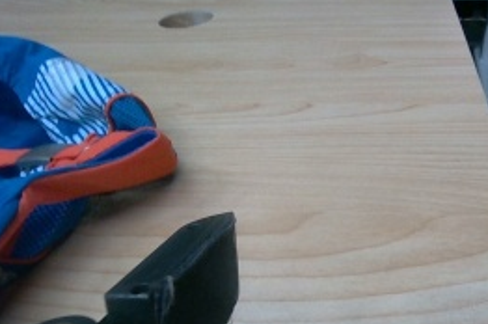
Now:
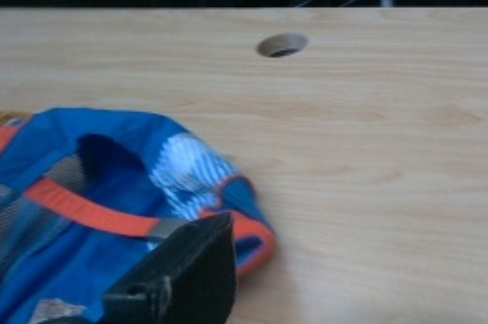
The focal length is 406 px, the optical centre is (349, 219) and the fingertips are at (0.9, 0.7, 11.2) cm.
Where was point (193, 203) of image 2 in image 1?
[80, 135]
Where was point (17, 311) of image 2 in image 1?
out of view
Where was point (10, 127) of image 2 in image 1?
out of view
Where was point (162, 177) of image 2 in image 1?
[40, 105]
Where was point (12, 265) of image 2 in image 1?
out of view
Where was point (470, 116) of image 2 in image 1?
[377, 61]
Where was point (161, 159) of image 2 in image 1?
[37, 83]
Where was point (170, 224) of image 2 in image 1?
[48, 149]
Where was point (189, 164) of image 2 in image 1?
[71, 84]
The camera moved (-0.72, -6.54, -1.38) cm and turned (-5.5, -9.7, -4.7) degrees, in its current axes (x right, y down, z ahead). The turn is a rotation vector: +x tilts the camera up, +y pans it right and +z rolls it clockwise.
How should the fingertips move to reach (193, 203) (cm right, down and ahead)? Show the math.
In image 1: (80, 135)
Lens distortion: small
Corrected for the turn = (80, 135) rotated by (5.5, 9.7, 4.7) degrees = (173, 85)
Shift in y = 85 - 203 = -118 px
Pixels from centre = 85 - 219 = -134 px
Depth = (focal length * move down - pixels from centre * move ahead) / shift = (406 * (-6.54) - (-134) * (-1.38)) / (-118) = (-2655.24 - 184.92) / (-118) = -2840.16 / (-118) = 24.1 cm
Right of the camera = (x - centre x) * depth / focal length = (193 - 349) * 24.1 / 406 = -9.3 cm
Down from the camera = (y - centre y) * depth / focal length = (203 - 219) * 24.1 / 406 = -0.9 cm
From the fingertips = (right, down, depth) - fingertips = (-9.3, -0.9, 24.1) - (0.9, 0.7, 11.2) = (-10.2, -1.6, 12.9) cm
Between the fingers? no
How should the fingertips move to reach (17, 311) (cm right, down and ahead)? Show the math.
In image 1: out of view, so can't triangulate
Depth by eye: about 21.0 cm
Right of the camera = (x - centre x) * depth / focal length = (17 - 349) * 21.0 / 406 = -17.2 cm
Down from the camera = (y - centre y) * depth / focal length = (311 - 219) * 21.0 / 406 = 4.8 cm
From the fingertips = (right, down, depth) - fingertips = (-17.2, 4.8, 21.0) - (0.9, 0.7, 11.2) = (-18.1, 4.1, 9.8) cm
Between the fingers? no
